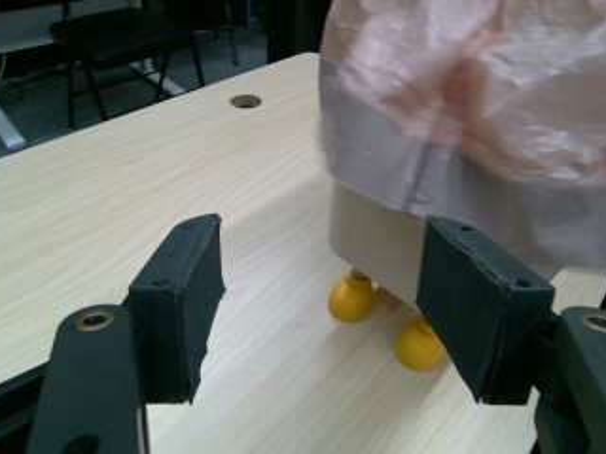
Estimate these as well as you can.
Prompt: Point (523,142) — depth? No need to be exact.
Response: around 12 centimetres

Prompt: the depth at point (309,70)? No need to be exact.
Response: around 74 centimetres

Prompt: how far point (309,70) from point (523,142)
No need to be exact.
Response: around 68 centimetres

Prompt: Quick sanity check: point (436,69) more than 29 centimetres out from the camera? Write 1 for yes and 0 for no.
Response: 0

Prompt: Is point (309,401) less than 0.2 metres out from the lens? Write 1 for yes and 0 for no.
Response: 0

